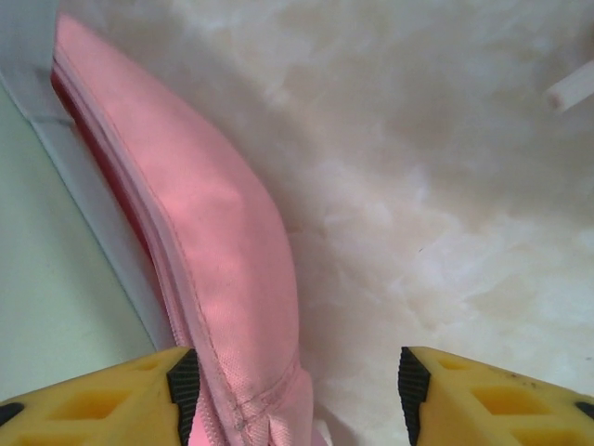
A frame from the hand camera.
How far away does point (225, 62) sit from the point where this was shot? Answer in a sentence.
The distance from the camera to point (225, 62) is 19.5 centimetres.
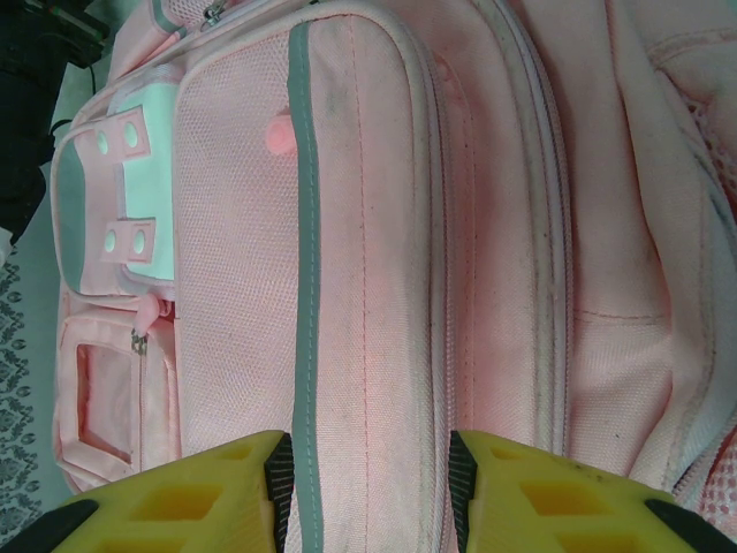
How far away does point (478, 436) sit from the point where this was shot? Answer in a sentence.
The distance from the camera to point (478, 436) is 8.5 centimetres.
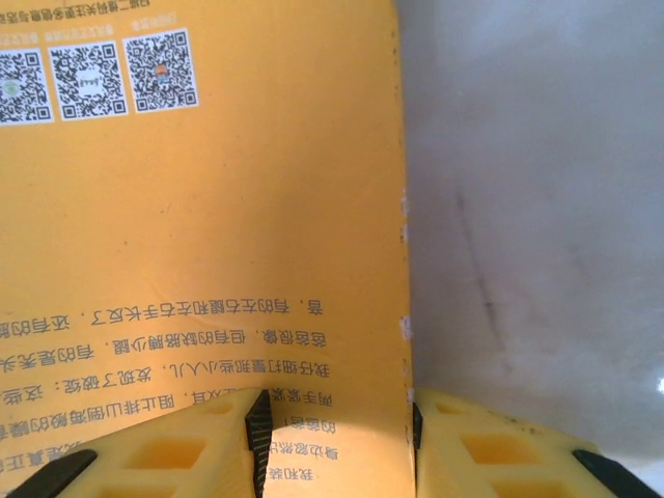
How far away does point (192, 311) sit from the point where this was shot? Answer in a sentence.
The distance from the camera to point (192, 311) is 9.2 centimetres.
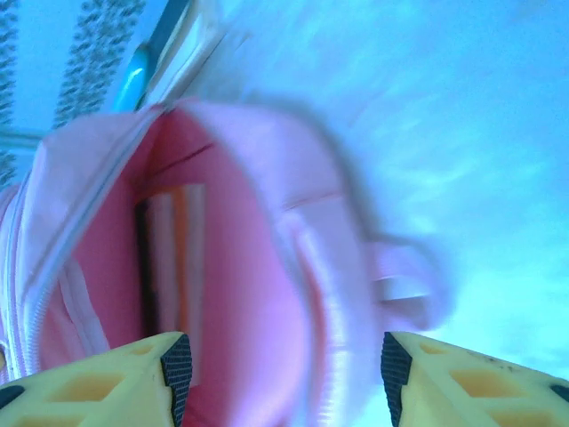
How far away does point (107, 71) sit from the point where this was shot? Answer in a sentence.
The distance from the camera to point (107, 71) is 57.6 centimetres.
